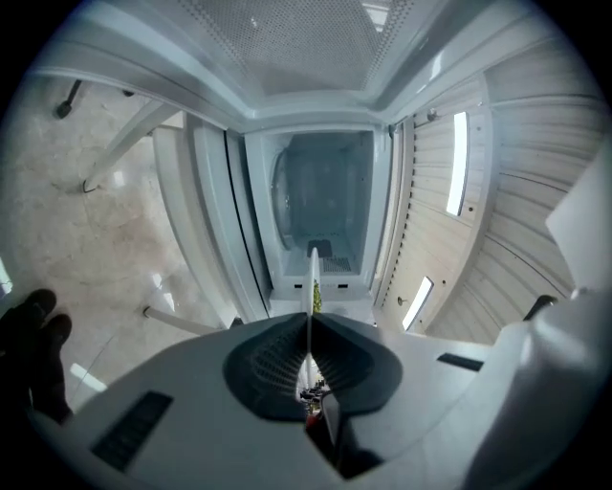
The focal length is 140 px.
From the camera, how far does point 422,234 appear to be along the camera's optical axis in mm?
2425

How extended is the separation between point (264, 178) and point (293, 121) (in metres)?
0.107

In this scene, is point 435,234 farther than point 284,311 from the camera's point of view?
Yes

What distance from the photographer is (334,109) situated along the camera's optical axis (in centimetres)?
14.9

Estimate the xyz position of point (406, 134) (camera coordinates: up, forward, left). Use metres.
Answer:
(2.267, 2.263, -2.096)

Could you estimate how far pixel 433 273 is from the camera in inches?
79.89

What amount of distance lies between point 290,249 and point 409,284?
3.458 m

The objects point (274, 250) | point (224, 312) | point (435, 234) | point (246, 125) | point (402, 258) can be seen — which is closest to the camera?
point (246, 125)

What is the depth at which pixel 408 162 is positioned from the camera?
2500 mm

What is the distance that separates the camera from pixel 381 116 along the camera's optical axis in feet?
0.486

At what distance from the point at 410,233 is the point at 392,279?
1.484 metres

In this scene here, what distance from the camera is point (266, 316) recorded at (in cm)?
33.7

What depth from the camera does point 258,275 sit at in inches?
11.85

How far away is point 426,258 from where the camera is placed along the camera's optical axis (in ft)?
7.389

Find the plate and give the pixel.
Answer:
(313, 272)

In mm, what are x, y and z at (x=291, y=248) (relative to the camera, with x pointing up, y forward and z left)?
(-18, 394, 45)

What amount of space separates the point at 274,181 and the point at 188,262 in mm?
297

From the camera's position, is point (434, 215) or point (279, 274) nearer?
point (279, 274)
